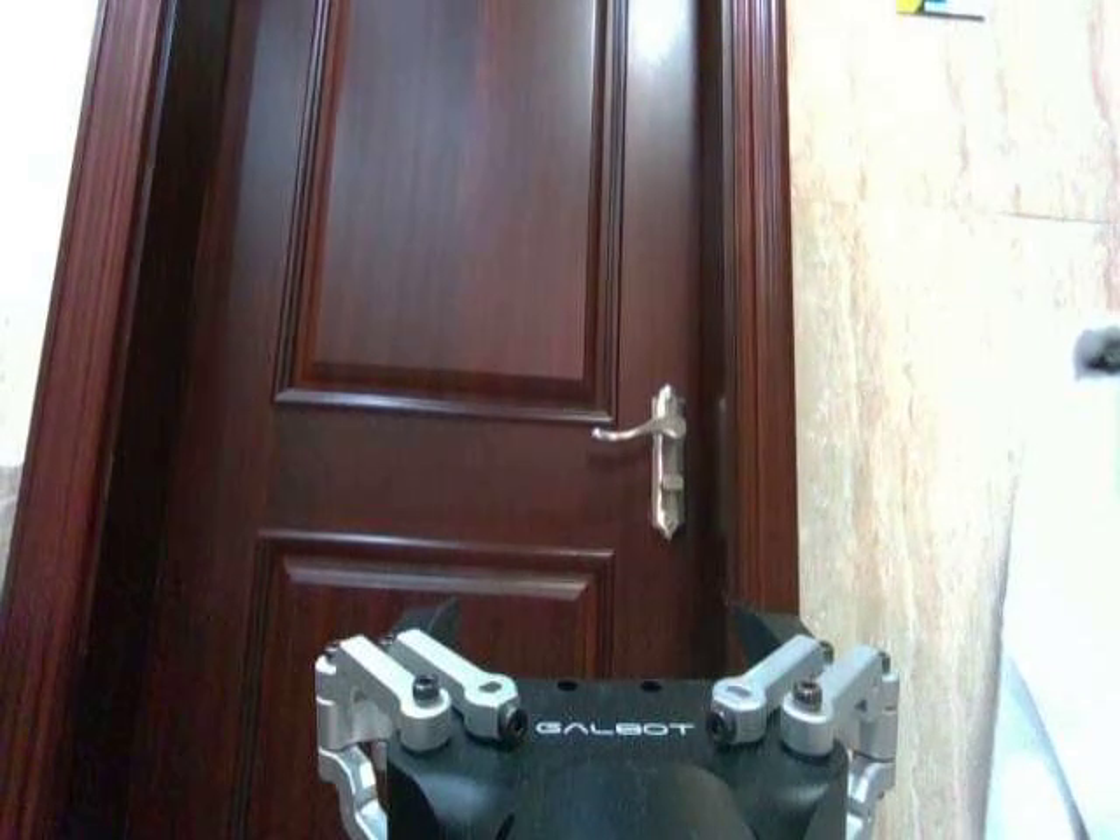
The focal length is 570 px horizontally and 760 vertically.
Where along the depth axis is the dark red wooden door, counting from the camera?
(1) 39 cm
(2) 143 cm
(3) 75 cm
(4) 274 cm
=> (3) 75 cm
